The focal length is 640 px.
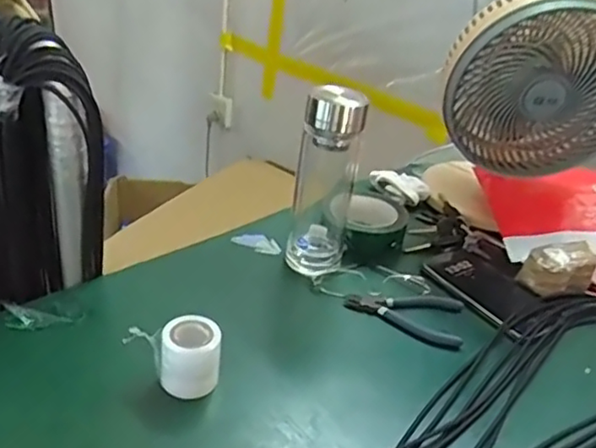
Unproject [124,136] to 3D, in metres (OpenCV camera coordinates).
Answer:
(-0.592, -0.298, 2.178)

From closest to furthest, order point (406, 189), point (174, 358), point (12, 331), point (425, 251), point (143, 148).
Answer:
point (174, 358), point (12, 331), point (425, 251), point (406, 189), point (143, 148)

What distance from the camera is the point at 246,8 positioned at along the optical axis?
66.75 inches

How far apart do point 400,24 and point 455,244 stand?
0.709 m

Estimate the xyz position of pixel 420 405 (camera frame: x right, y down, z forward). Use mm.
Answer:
(112, 165, 581)

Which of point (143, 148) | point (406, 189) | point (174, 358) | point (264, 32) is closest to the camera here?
point (174, 358)

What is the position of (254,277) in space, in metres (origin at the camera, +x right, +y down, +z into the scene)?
(-0.049, 0.060, 0.715)

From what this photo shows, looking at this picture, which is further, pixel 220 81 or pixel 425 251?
pixel 220 81

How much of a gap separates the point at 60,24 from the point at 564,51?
76.61 inches

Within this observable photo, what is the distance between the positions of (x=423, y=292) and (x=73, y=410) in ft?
1.263

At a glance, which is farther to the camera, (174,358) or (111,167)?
(111,167)

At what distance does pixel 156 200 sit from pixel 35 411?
1.251 m

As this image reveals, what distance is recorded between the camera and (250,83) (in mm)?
1747

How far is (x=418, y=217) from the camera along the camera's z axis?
861mm

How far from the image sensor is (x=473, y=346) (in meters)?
0.648

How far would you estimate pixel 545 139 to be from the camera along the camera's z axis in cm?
78.7

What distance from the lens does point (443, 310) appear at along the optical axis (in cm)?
68.9

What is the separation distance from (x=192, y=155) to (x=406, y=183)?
46.02 inches

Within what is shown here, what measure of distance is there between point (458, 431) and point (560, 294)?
257 millimetres

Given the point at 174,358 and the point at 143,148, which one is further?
the point at 143,148

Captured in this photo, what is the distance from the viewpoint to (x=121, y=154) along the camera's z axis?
7.316 ft

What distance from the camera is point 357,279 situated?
699 mm

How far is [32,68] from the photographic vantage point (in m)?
0.560
